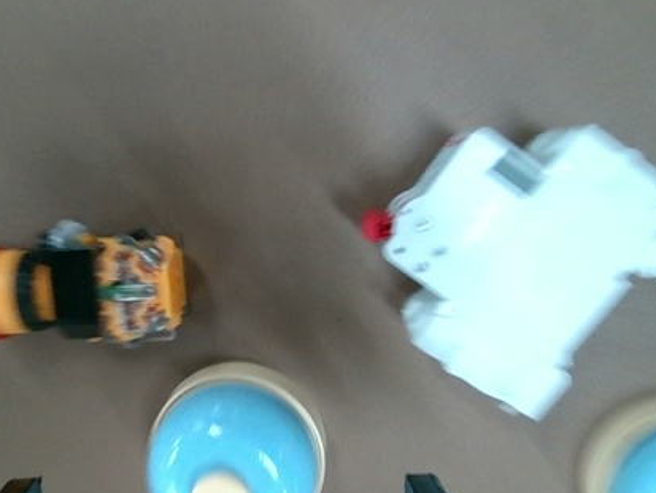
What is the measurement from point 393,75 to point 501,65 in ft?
0.11

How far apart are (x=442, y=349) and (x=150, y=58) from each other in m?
0.14

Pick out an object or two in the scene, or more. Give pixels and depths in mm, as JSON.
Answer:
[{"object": "bell", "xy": [234, 460], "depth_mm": 188}]

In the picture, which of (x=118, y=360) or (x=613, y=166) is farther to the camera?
(x=118, y=360)

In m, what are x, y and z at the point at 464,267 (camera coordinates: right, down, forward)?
(0.038, 0.006, 0.180)

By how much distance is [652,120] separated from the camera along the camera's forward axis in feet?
0.68

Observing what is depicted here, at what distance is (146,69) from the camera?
207 millimetres

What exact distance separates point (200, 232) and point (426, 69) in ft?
0.31

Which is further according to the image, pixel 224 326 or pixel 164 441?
pixel 224 326

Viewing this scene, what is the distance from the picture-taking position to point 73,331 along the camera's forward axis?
0.635 feet

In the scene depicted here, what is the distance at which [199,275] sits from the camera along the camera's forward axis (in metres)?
0.22

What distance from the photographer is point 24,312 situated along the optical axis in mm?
189

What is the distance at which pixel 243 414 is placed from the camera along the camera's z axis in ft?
0.64

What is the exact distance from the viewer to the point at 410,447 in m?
0.23

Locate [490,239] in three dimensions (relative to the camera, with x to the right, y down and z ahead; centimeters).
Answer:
(4.5, -0.2, 17.9)

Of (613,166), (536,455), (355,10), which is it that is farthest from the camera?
(536,455)

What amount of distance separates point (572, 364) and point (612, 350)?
1.4 centimetres

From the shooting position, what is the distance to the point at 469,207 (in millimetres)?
178
